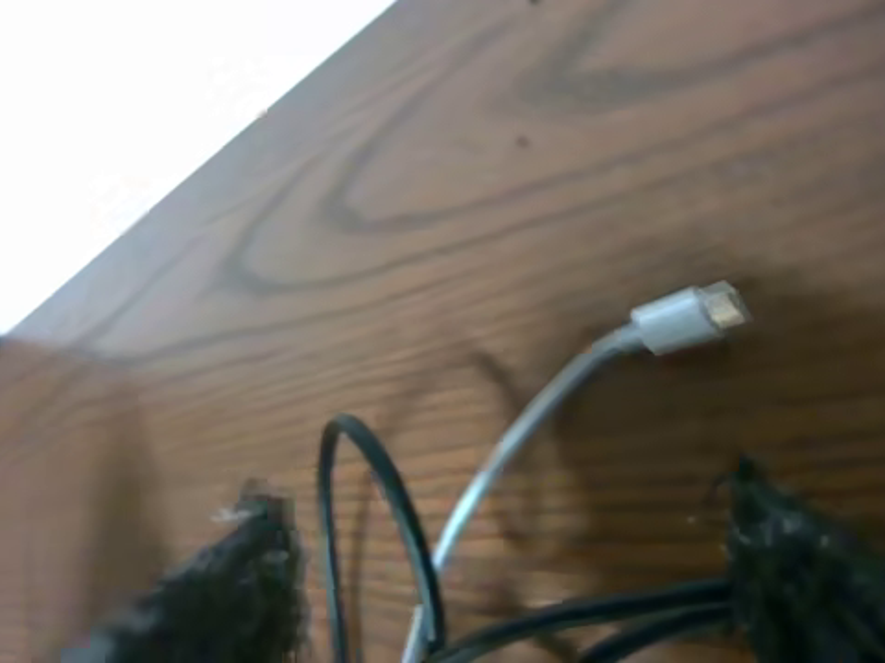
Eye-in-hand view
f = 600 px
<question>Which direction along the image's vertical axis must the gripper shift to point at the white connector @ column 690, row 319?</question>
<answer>up</answer>
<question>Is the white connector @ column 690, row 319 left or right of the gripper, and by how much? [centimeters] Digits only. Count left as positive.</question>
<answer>-4.4</answer>
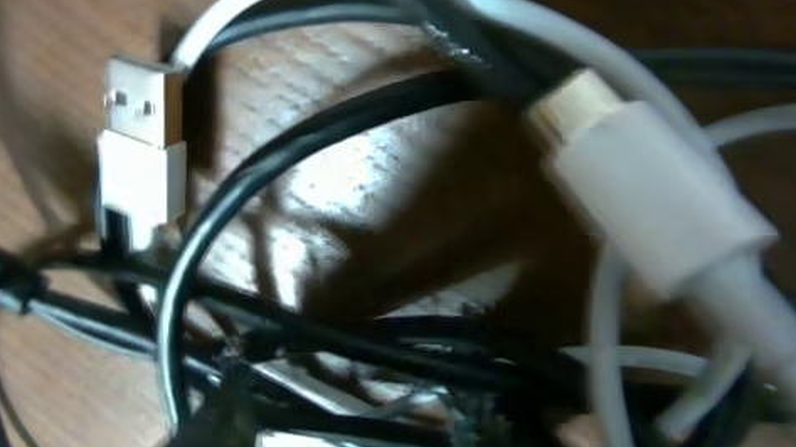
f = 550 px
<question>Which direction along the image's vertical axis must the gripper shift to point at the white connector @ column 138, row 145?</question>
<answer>up</answer>
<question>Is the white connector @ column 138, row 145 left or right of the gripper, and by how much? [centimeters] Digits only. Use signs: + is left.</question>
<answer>3.5</answer>
